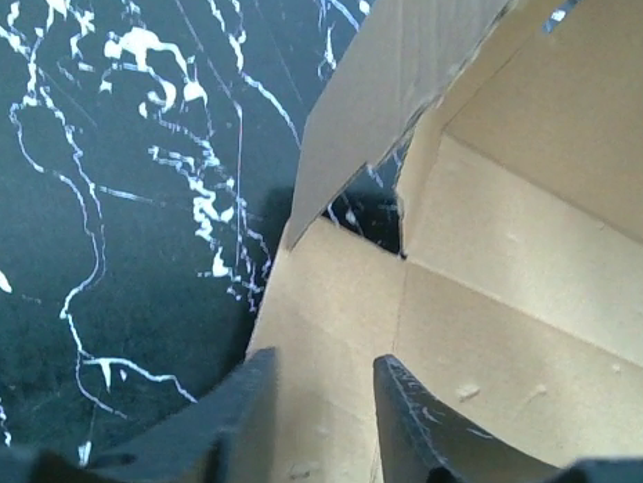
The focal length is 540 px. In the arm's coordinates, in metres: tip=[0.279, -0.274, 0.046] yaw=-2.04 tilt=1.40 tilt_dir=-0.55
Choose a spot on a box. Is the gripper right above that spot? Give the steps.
Box: pixel (578, 298)
Spot straight below the gripper: (294, 394)
Gap right in the image ≈ 0.130 m
Gap up in the image ≈ 0.062 m
Image right, in the arm's axes = (cos(yaw), sin(yaw)) = (cos(-2.04), sin(-2.04)) = (-0.452, -0.892)
Image up, in the arm's axes = (-sin(yaw), cos(yaw)) = (0.892, -0.452)
Move = gap right · image right + gap up · image up = 0.130 · (-0.452, -0.892) + 0.062 · (0.892, -0.452) = (-0.003, -0.144) m
Goal = tip + move = (0.279, -0.274) + (-0.003, -0.144) = (0.276, -0.418) m
Distance to move = √((-0.003)² + (-0.144)²) = 0.144 m
Lined up (within 0.02 m)? 0.144 ≥ 0.02, so no
